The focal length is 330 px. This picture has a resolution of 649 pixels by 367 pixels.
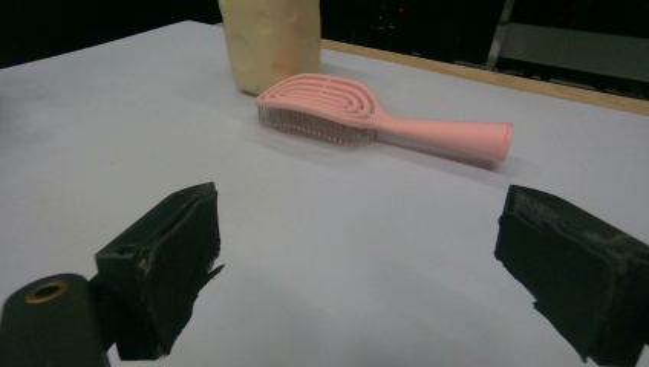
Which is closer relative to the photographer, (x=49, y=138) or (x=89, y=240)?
(x=89, y=240)

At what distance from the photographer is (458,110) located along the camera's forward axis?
0.343 meters

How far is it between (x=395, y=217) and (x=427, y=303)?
64 millimetres

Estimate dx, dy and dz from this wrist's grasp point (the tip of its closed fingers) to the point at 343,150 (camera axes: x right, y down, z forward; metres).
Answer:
(0.008, -0.035, 0.177)

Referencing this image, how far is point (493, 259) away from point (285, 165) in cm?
16.4

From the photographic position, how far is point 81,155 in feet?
0.960

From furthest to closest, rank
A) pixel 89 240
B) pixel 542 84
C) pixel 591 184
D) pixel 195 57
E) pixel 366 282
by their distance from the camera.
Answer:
pixel 195 57
pixel 542 84
pixel 591 184
pixel 89 240
pixel 366 282

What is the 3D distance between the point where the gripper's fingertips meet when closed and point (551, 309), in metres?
0.061

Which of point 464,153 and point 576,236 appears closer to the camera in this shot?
point 576,236

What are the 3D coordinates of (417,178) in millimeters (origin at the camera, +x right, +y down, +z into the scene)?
(72, -4, 259)

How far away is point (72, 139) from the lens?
31.2 cm

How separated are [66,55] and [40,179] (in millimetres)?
341

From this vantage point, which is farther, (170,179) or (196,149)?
(196,149)

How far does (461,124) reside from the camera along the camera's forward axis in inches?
10.14

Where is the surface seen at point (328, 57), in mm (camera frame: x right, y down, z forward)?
(6, -179, 473)

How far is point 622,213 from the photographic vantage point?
0.224m

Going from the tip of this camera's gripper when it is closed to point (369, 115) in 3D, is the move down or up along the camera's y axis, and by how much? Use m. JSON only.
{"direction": "up", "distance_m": 0.065}

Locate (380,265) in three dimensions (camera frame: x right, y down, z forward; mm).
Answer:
(33, 49, 197)

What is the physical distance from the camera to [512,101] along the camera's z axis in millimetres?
358

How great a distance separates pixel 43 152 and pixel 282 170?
0.221 meters

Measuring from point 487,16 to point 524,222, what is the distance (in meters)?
1.712

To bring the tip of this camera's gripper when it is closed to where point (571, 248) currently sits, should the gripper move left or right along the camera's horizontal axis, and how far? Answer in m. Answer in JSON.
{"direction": "right", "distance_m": 0.043}

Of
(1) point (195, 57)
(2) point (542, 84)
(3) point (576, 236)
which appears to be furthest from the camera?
(1) point (195, 57)

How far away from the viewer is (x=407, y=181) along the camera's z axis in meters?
0.256

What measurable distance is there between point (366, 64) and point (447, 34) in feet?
4.541

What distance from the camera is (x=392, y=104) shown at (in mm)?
356

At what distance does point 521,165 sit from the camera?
0.268 metres
